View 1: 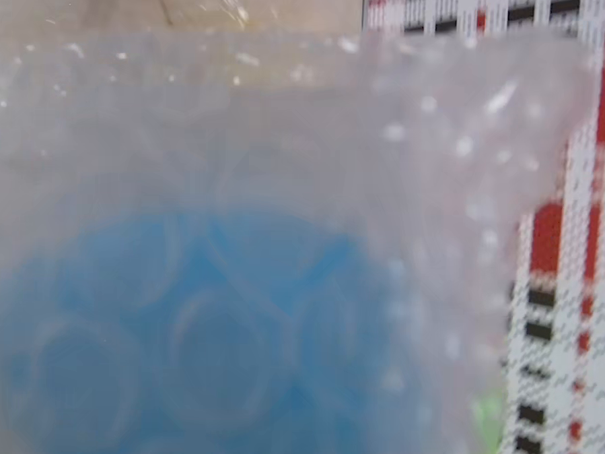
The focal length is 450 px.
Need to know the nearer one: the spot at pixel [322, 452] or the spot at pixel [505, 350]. spot at pixel [322, 452]
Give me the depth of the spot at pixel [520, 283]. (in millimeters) 521
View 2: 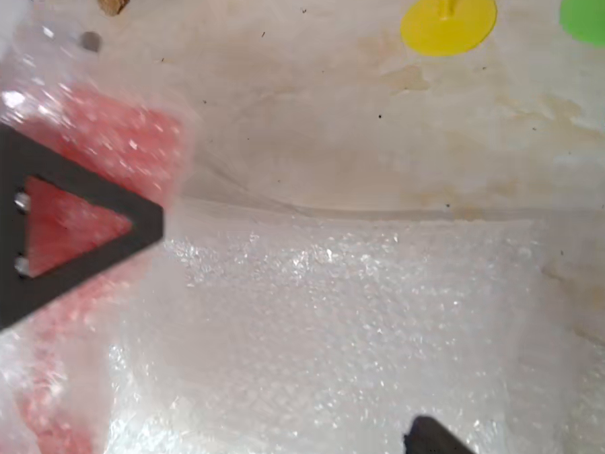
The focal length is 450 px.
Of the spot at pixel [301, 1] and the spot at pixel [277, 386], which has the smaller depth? spot at pixel [277, 386]
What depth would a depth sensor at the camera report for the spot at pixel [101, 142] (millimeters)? 172
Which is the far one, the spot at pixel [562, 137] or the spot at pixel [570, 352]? spot at pixel [562, 137]
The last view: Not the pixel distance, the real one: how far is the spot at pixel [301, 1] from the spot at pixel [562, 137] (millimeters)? 275
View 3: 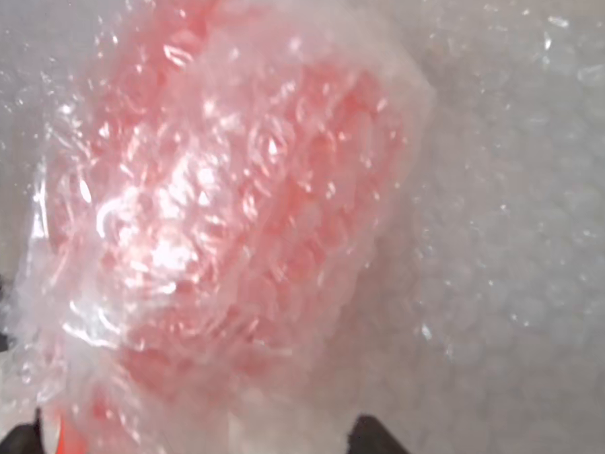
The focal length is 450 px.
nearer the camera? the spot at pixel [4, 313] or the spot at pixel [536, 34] spot at pixel [4, 313]
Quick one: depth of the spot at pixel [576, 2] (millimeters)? 202
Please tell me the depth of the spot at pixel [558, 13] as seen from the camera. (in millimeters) 202
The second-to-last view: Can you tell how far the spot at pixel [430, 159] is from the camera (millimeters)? 396
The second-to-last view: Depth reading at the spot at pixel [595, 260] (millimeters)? 346
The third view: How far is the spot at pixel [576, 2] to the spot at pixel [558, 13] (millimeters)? 8
